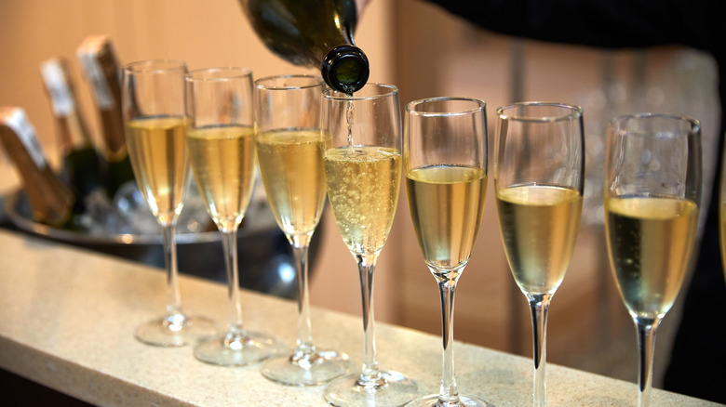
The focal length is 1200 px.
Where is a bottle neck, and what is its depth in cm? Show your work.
Location: (345, 69)
Opposite edges: (331, 49), (360, 87)
Size in the image = √((360 - 331)² + (87 - 49)²) = 48 px
True size ≈ 2.9 cm
Distance from the camera = focal length · true size / size in the image = 1200 · 2.9 / 48 = 72.5 cm
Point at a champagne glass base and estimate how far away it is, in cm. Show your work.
Location: (306, 368)
Opposite edges: (260, 372), (349, 363)
Size in the image = √((349 - 260)² + (372 - 363)²) = 89 px
True size ≈ 6.2 cm
Distance from the camera = focal length · true size / size in the image = 1200 · 6.2 / 89 = 83.6 cm
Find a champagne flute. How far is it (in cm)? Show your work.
Location: (294, 206)
Opposite edges: (286, 75), (308, 385)
Size in the image = √((308 - 286)² + (385 - 75)²) = 311 px
True size ≈ 20.5 cm
Distance from the camera = focal length · true size / size in the image = 1200 · 20.5 / 311 = 79.1 cm
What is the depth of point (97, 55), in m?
1.143
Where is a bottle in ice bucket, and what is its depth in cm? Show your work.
Location: (108, 108)
Opposite edges: (95, 35), (121, 186)
Size in the image = √((121 - 95)² + (186 - 35)²) = 153 px
True size ≈ 15.3 cm
Distance from the camera = focal length · true size / size in the image = 1200 · 15.3 / 153 = 120.0 cm
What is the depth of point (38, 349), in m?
0.872
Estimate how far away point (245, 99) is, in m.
0.835
